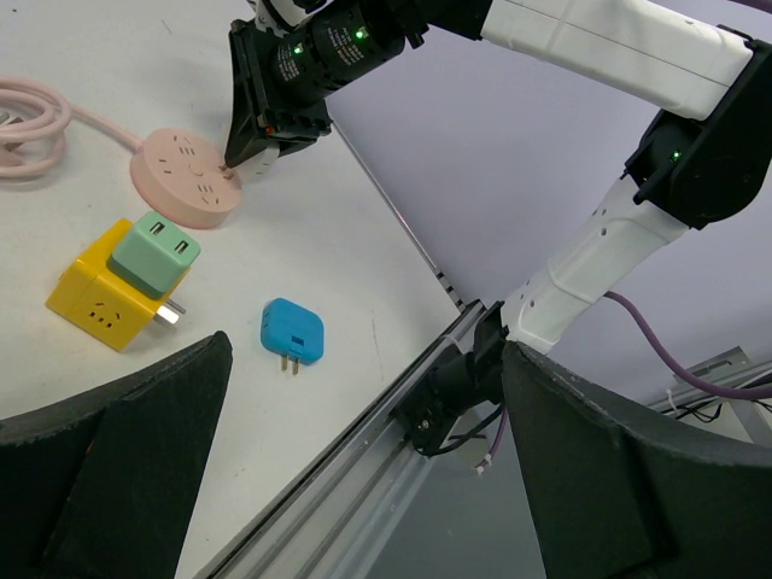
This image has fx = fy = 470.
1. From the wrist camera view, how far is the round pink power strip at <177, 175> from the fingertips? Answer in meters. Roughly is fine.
0.36 m
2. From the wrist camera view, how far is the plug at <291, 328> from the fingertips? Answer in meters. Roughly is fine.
0.32 m
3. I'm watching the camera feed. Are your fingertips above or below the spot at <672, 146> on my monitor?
below
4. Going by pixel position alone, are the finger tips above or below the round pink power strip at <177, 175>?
below
